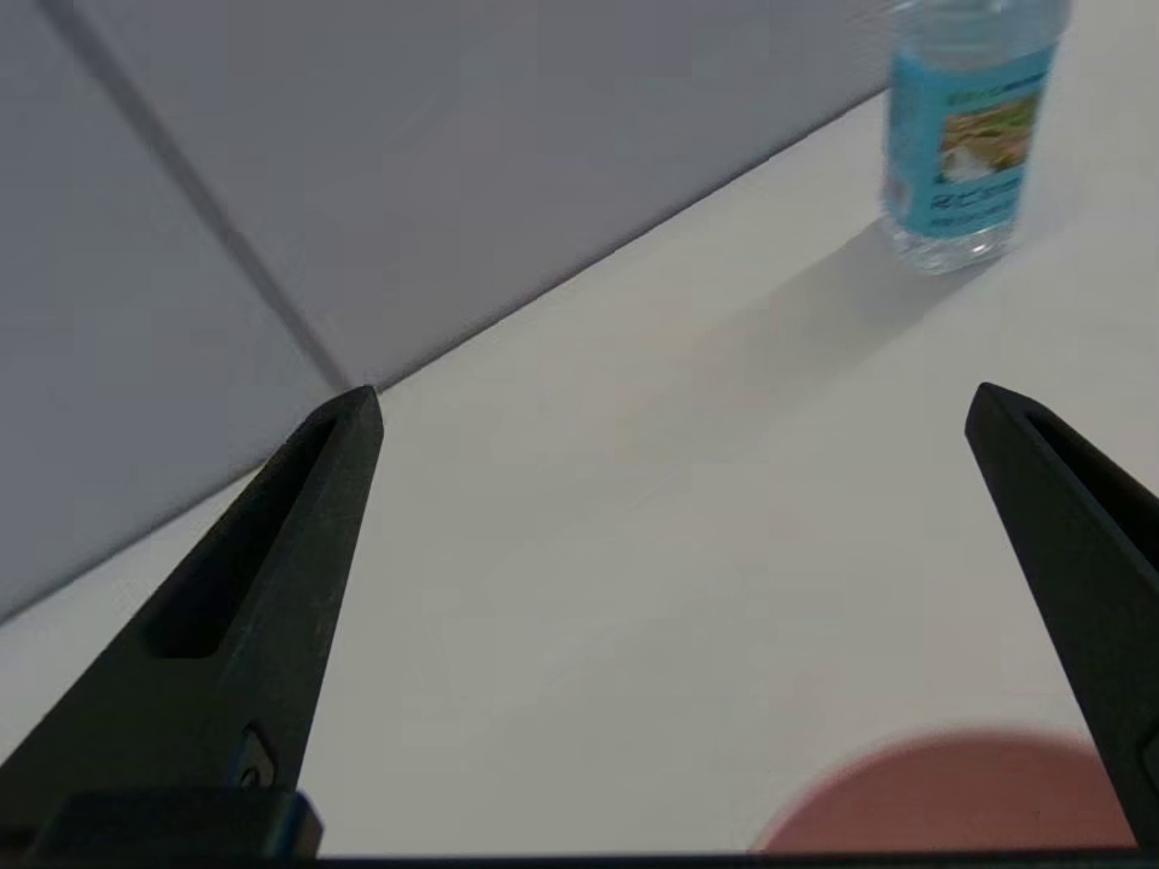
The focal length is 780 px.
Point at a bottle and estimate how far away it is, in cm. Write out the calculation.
Pixel: (966, 156)
Edges: (887, 125), (1031, 140)
Size in pixels = √((1031 - 887)² + (140 - 125)²) = 145 px
Real size ≈ 6.0 cm
Depth = focal length · real size / size in pixels = 780 · 6.0 / 145 = 32.3 cm
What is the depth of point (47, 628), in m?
0.362
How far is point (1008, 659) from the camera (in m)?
0.270
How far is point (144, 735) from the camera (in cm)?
6.4
